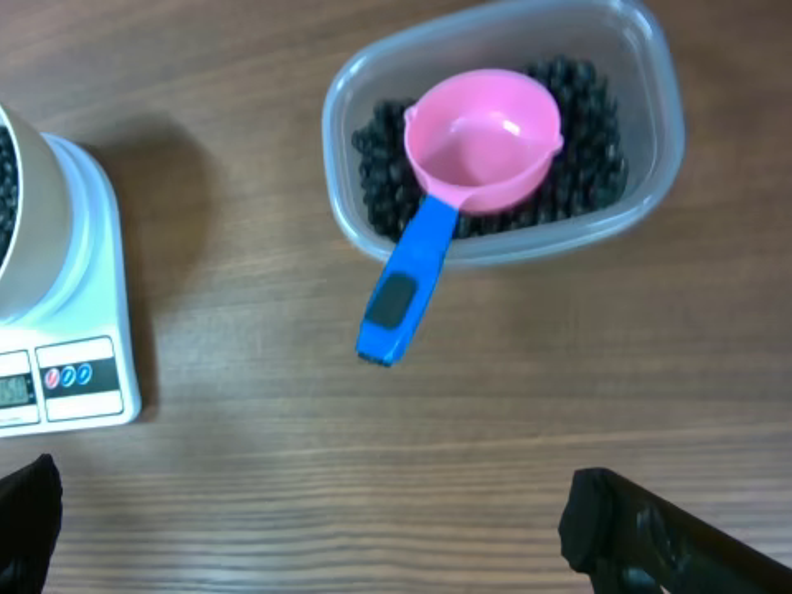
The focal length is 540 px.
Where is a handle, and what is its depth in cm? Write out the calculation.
Position in the image: (405, 287)
Endpoints: (373, 360), (442, 202)
Span in pixels = √((442 − 373)² + (360 − 202)²) = 172 px
Actual span ≈ 8.2 cm
Depth = focal length × actual span / span in pixels = 540 × 8.2 / 172 = 25.7 cm
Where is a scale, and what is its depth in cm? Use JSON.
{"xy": [42, 365], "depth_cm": 38.2}
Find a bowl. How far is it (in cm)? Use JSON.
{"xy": [512, 33], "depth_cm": 26.3}
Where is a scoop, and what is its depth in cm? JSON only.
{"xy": [482, 131], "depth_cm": 29.2}
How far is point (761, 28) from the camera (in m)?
0.285
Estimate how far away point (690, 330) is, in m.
0.285
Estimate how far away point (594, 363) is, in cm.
29.8
